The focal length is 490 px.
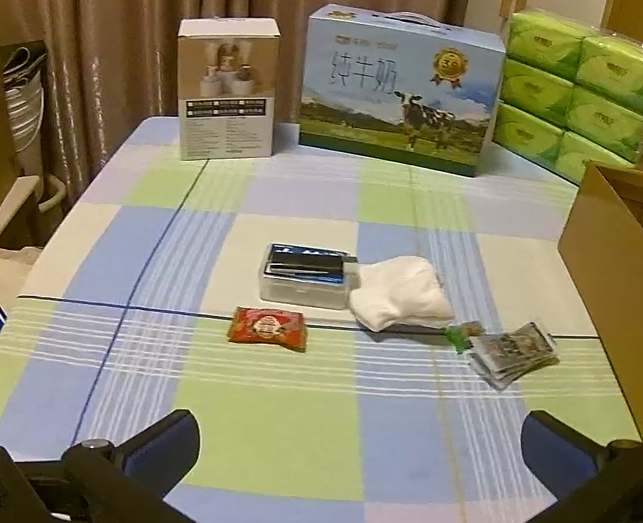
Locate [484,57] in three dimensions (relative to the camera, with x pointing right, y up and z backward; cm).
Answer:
(20.9, 27.4, -59.4)

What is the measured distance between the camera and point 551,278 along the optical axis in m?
0.527

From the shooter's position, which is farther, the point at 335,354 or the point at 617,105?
the point at 617,105

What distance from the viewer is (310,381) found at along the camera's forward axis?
1.292 feet

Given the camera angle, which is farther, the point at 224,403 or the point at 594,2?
the point at 594,2

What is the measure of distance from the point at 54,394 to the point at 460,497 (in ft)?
1.071

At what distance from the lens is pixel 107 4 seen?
1.311 m

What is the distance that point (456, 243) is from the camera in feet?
1.849

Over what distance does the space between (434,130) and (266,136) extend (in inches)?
9.23

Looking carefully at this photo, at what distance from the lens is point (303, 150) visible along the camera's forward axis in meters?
0.719

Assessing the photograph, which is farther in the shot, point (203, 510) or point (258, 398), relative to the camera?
point (258, 398)

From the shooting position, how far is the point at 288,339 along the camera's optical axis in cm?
42.1

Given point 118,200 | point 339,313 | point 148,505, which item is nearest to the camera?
point 148,505

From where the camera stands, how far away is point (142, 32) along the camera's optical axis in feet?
4.635

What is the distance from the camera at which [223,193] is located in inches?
24.06

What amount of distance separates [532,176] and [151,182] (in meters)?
0.567

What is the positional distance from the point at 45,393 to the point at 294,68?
1.256 meters

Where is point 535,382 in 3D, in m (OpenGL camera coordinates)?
(0.190, -0.107, -0.404)

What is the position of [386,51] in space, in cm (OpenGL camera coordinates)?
(8.2, 28.4, -62.3)

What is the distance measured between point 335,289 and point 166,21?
131.0cm

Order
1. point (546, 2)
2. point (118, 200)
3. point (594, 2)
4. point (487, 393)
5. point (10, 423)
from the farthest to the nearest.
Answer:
point (546, 2) > point (594, 2) > point (118, 200) > point (487, 393) > point (10, 423)

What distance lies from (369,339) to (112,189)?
390mm

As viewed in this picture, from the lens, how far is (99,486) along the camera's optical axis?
0.246 feet
